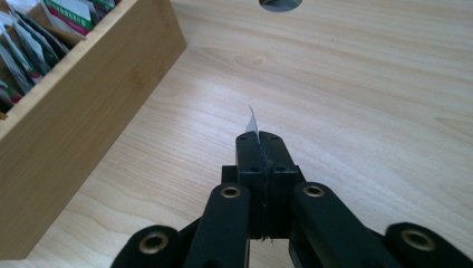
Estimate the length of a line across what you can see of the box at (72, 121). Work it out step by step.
Real size ≈ 7.3 cm
Opposite edges: (32, 90), (108, 148)
Size in the image = √((108 − 32)² + (148 − 90)²) = 96 px
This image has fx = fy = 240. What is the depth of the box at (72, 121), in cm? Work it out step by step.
Depth = focal length × real size ÷ size in the image = 240 × 7.3 ÷ 96 = 18.2 cm
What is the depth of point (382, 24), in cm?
24.2
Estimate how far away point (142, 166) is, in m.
0.201
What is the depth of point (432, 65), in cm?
21.3
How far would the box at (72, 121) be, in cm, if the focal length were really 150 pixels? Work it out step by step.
Depth = focal length × real size ÷ size in the image = 150 × 7.3 ÷ 96 = 11.4 cm
